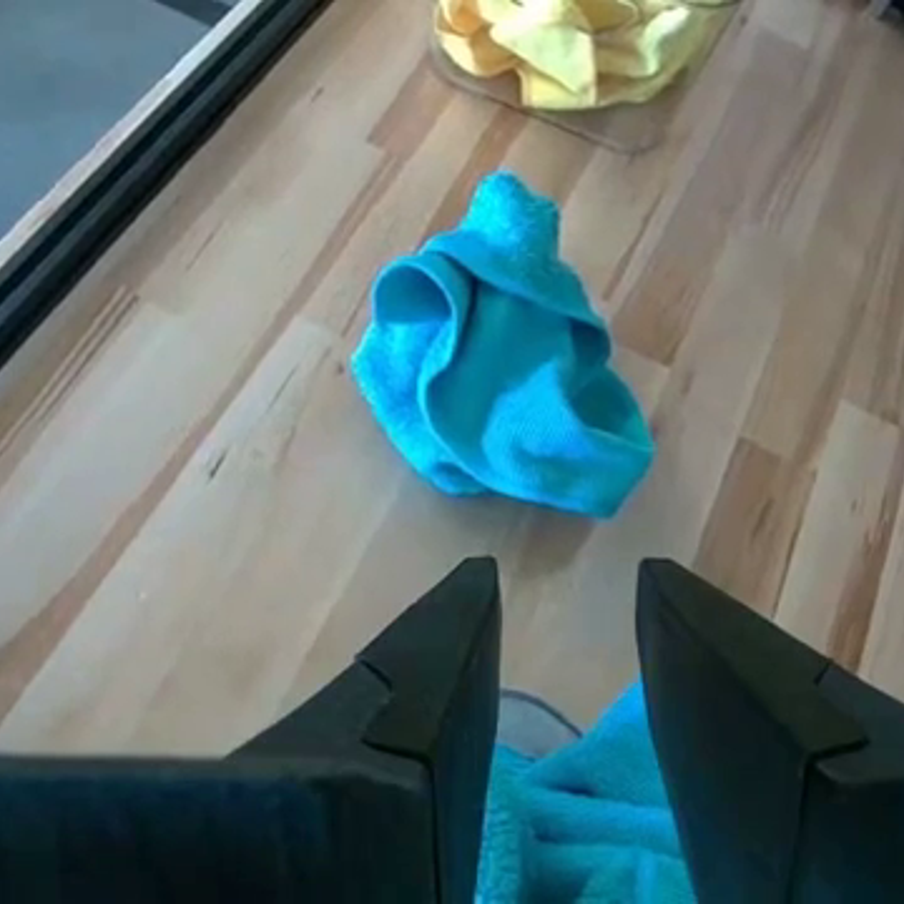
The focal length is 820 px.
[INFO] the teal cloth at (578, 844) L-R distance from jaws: 1 cm right.
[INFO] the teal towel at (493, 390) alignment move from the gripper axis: 1 cm left / 3 cm down.
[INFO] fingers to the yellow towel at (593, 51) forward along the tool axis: 39 cm.
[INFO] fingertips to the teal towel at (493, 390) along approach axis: 23 cm.
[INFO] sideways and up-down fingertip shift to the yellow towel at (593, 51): 4 cm right / 11 cm up.
